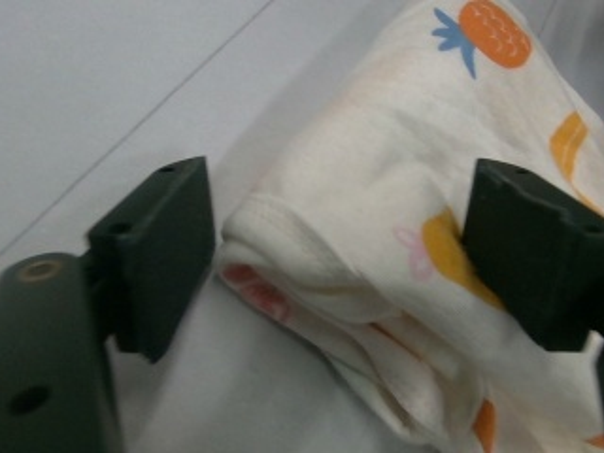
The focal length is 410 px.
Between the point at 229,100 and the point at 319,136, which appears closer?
the point at 319,136

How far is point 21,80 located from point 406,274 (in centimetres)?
10.0

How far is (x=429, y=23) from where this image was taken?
11.2 centimetres

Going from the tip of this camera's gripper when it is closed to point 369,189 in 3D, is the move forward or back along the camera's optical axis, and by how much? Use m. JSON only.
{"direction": "back", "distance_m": 0.020}

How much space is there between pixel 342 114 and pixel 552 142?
2.61 inches

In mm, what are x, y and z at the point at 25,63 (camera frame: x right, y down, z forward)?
(-67, -40, 100)

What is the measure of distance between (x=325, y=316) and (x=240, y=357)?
2.5cm

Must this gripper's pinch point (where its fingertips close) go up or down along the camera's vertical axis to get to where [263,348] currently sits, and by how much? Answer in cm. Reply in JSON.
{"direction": "down", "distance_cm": 3.5}

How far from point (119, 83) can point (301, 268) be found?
0.072 meters

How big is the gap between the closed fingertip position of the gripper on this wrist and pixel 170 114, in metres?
0.049

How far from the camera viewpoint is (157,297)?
66mm

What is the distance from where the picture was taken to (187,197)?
77 mm

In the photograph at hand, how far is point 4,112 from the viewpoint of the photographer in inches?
3.76

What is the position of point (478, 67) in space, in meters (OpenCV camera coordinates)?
(0.048, -0.043, 0.109)

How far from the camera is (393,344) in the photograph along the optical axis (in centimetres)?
9.2

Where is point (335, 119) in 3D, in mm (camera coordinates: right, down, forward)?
(8, -25, 96)

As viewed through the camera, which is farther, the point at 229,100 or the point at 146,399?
the point at 229,100

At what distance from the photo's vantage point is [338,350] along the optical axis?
0.098 meters

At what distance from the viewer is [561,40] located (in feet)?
0.637

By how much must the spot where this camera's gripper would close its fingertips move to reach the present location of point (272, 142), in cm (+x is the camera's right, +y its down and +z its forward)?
(-1.5, -2.0, 1.2)

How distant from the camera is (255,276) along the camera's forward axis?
9.4cm

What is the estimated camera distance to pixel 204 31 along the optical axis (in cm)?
12.2

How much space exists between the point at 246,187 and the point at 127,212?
0.168 feet

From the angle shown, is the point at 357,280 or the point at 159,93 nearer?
the point at 357,280

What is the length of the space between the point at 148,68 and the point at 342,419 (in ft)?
0.349
